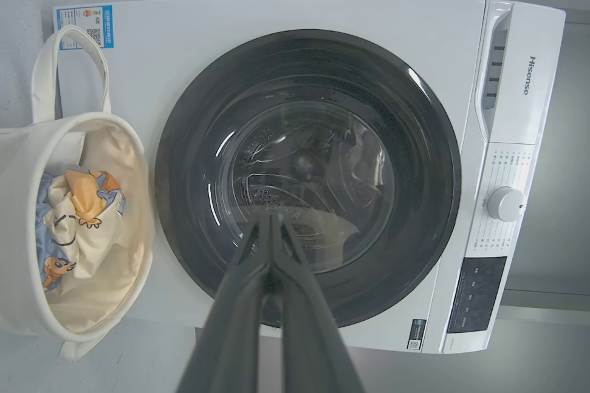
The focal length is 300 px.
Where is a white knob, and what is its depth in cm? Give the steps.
Pixel: (507, 198)
Endpoints: (489, 198), (524, 210)
Apparent size = √((524 − 489)² + (210 − 198)²) = 37 px
True size ≈ 5.5 cm
Distance = focal length × true size / apparent size = 300 × 5.5 / 37 = 44.6 cm
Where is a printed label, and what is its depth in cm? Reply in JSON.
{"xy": [92, 18], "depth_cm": 49.1}
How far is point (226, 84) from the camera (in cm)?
46.2
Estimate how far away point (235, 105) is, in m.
0.479
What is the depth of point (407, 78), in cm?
42.9
